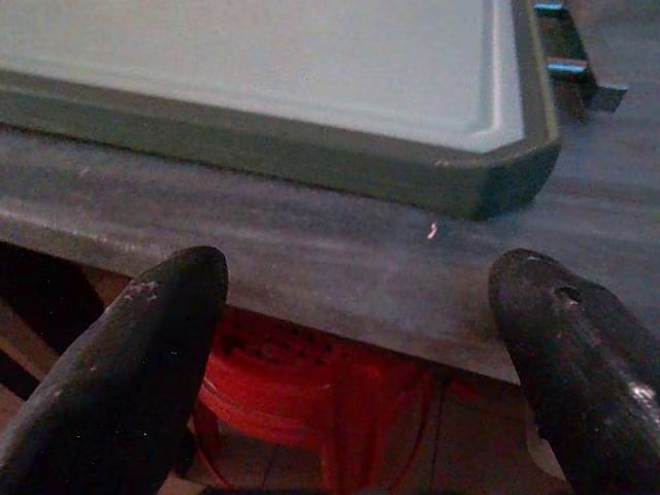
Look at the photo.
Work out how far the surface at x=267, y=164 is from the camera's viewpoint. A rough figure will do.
13 centimeters

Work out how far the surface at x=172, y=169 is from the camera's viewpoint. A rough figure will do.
14 centimeters

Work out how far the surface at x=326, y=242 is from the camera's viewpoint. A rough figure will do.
12 centimeters

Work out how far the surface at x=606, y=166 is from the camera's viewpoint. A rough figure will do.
15 centimeters

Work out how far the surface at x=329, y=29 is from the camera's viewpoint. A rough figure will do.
17 centimeters

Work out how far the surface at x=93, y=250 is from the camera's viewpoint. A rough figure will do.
12 centimeters

